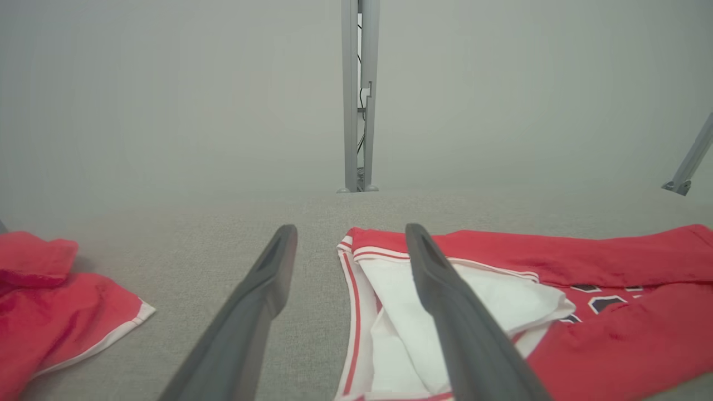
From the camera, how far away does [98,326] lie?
0.685 feet

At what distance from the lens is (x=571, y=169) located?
764 mm

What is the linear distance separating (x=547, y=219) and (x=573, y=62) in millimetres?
517

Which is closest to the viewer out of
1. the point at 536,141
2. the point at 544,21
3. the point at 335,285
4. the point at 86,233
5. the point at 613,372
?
the point at 613,372

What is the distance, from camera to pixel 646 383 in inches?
6.52

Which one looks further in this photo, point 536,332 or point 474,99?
point 474,99

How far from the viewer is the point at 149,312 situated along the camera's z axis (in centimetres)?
22.6

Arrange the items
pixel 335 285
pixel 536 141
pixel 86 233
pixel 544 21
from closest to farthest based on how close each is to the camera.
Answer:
pixel 335 285, pixel 86 233, pixel 544 21, pixel 536 141

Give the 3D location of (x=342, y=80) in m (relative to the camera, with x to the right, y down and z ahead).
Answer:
(-0.029, -0.294, 0.600)

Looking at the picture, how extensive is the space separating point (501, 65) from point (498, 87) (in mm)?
47

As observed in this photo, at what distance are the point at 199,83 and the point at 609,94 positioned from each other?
975 mm

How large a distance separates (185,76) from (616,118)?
1056 mm

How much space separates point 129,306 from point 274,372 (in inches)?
5.85

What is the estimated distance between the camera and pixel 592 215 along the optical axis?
1.201 ft

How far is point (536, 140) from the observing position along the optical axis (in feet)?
2.339

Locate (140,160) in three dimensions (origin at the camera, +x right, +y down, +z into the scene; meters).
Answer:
(-0.517, -0.128, 0.644)

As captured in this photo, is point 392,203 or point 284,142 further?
point 284,142

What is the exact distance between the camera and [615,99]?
2.183ft

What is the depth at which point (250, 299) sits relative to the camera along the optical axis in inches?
2.71

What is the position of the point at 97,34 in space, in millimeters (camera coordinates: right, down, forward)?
(-505, -353, 504)

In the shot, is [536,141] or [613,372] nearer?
[613,372]

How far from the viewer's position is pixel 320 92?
0.607m

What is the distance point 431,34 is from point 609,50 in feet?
1.430
